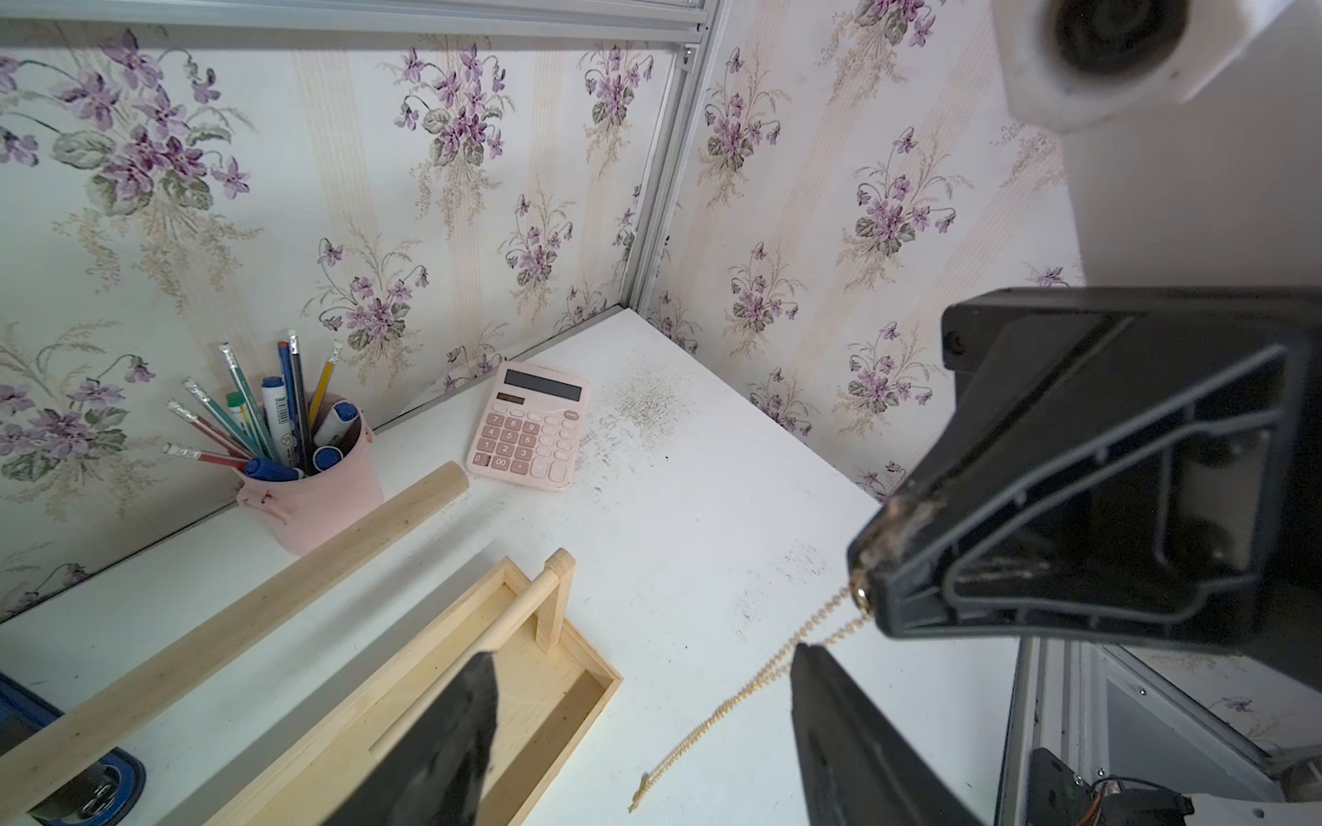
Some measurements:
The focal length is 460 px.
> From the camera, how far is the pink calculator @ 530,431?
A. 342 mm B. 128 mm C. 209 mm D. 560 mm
D
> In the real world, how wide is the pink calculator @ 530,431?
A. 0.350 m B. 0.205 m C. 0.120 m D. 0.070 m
C
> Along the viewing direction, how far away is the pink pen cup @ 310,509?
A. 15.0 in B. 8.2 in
A
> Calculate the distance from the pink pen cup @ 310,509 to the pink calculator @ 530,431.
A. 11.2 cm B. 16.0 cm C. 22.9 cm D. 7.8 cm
C
